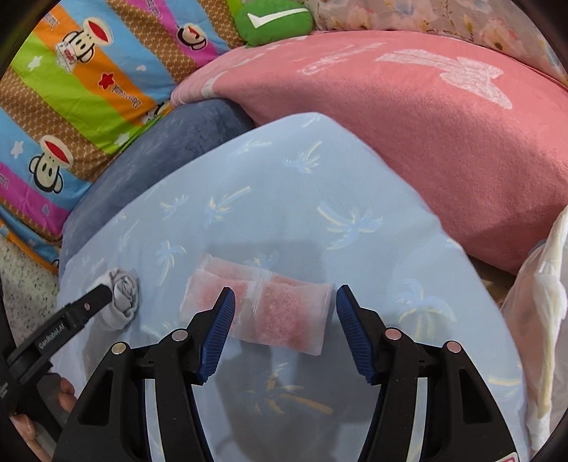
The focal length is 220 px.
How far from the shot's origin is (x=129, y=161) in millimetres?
521

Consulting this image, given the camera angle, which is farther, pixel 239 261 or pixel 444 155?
pixel 444 155

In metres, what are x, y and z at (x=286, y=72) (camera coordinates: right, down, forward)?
(0.001, -0.288, 0.302)

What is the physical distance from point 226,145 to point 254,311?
24.7 cm

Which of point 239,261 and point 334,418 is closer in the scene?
point 334,418

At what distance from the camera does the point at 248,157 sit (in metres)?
0.243

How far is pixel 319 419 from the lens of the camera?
9.0cm

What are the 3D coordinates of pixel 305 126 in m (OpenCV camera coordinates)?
(0.024, -0.139, 0.247)

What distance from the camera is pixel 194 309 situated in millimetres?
135

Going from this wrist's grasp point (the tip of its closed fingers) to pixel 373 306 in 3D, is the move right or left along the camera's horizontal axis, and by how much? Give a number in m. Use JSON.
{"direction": "right", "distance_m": 0.050}

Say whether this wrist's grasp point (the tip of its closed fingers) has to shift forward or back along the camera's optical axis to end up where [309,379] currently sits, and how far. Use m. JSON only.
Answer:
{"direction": "back", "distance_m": 0.024}

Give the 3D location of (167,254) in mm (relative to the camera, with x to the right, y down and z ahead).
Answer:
(-117, 16, 196)

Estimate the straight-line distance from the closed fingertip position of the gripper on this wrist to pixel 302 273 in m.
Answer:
0.022

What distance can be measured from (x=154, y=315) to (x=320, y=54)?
0.497 metres

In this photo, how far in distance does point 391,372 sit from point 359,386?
0.054 meters

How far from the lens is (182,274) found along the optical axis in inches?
6.93

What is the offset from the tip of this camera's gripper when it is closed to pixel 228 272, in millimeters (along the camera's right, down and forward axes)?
(-41, -13, 22)

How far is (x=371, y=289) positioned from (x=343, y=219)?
0.057 m

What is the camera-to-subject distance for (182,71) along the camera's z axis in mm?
626

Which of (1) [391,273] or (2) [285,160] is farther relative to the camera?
(2) [285,160]

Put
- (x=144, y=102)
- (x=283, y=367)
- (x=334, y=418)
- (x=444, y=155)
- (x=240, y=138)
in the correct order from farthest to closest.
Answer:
(x=144, y=102) → (x=240, y=138) → (x=444, y=155) → (x=283, y=367) → (x=334, y=418)

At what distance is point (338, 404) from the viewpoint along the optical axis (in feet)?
0.302

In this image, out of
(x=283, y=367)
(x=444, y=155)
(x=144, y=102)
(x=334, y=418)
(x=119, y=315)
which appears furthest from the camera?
(x=144, y=102)

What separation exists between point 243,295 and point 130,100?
86.7 cm

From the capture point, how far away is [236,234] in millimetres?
180

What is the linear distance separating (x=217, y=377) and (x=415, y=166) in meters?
0.314

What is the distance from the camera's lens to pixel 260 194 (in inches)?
7.83
